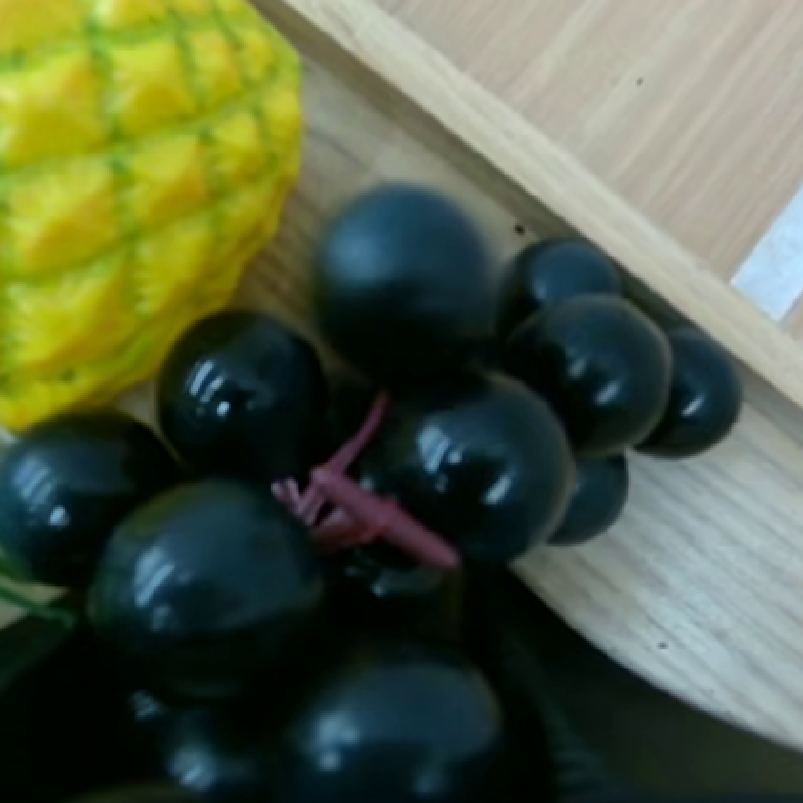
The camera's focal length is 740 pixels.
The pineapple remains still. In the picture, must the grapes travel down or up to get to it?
Up
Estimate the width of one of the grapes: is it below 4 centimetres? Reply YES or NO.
YES
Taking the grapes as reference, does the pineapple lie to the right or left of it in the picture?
Left
